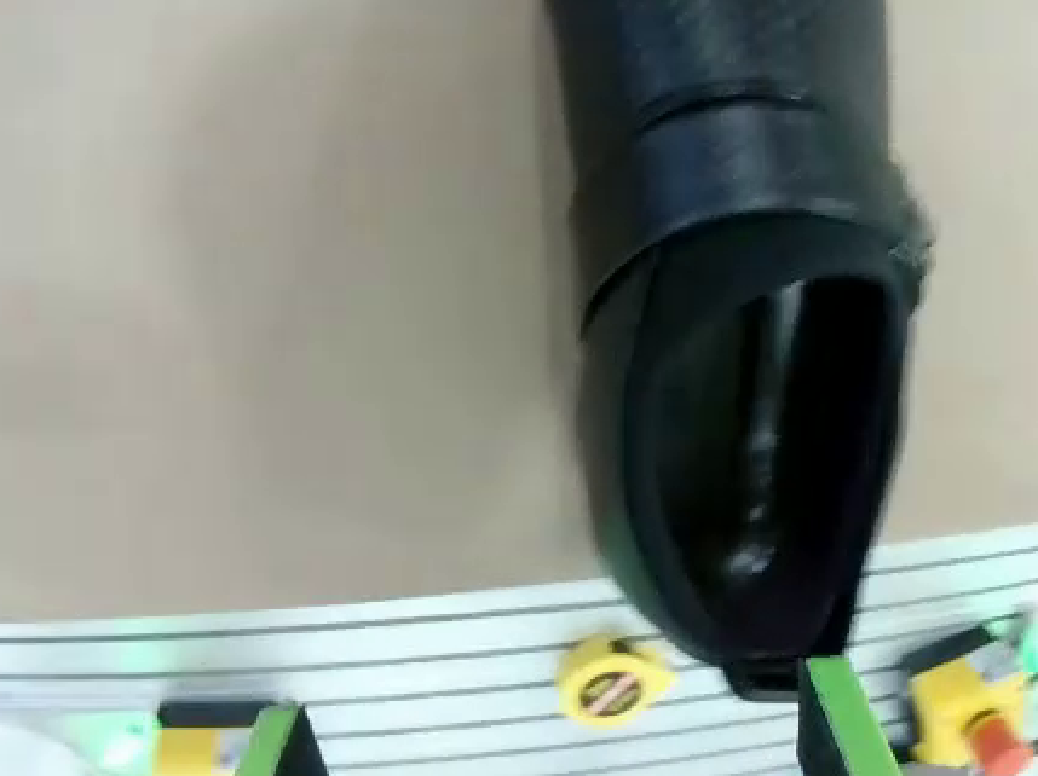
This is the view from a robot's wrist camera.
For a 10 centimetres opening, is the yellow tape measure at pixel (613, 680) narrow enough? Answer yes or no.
yes

